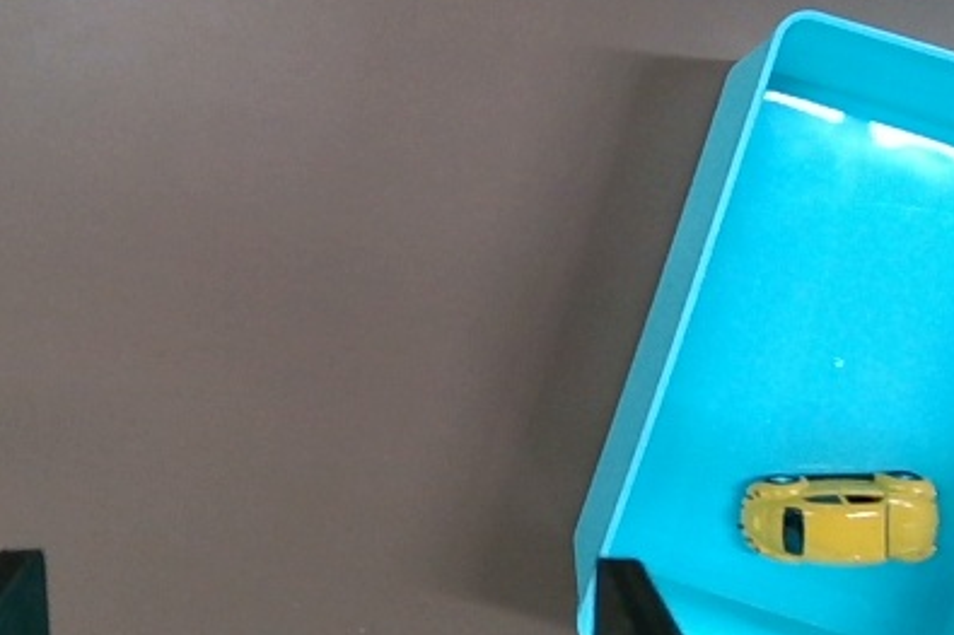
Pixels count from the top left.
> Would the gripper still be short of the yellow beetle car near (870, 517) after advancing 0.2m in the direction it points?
Yes.
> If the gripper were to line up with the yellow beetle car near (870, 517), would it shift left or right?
Right.
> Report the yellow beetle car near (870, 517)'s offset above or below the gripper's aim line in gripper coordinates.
Down 0.131m.
